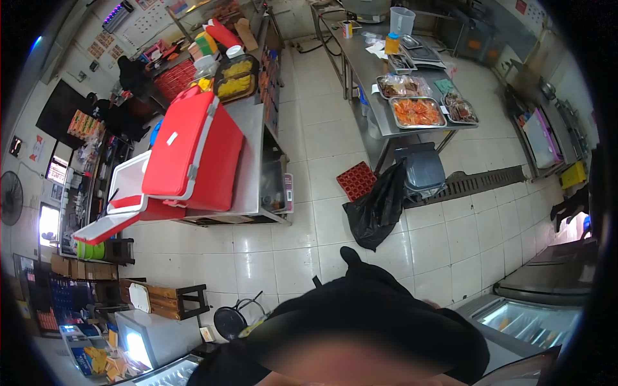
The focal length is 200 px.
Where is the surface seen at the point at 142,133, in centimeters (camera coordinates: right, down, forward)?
(-266.0, -103.0, 239.9)

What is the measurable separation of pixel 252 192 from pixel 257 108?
544 mm

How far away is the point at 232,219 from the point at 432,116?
1571 mm

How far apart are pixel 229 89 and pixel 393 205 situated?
4.587ft

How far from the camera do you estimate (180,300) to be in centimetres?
133.6

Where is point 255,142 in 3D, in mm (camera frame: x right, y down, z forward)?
(-259, -294, 1066)

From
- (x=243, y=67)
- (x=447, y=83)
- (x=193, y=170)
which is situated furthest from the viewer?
(x=243, y=67)

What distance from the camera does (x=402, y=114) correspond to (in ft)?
2.789

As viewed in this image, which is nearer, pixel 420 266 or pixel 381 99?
pixel 381 99

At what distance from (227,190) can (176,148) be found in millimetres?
352

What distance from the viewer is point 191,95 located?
0.916 meters

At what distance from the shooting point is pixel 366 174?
5.216ft

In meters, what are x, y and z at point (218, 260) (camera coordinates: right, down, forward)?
(-0.808, 0.641, 1.750)

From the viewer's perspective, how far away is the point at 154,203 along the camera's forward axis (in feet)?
2.490

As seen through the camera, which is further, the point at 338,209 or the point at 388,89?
the point at 338,209

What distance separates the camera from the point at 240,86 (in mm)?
1172

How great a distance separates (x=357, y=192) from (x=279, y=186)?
630mm

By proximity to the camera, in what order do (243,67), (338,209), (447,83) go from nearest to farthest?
(447,83) → (243,67) → (338,209)

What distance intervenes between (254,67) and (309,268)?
5.405 ft

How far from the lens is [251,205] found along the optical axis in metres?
0.964

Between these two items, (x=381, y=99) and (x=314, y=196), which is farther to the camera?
(x=314, y=196)

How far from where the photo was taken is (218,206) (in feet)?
3.070

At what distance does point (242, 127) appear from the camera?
1116mm
